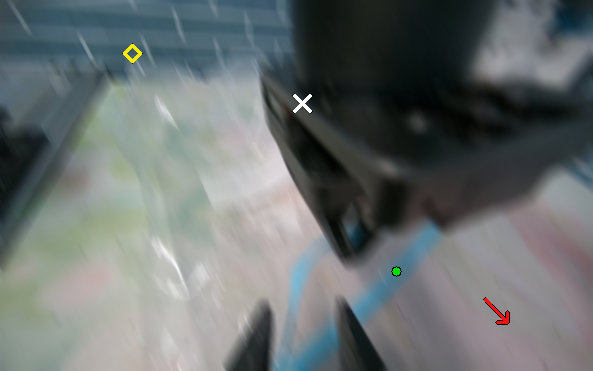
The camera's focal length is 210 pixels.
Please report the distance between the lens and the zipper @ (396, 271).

20.0 cm

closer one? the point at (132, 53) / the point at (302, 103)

the point at (302, 103)

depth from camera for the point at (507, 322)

18.3 cm

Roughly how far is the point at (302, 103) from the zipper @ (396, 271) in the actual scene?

19.1 cm

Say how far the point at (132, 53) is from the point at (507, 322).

63.6 cm

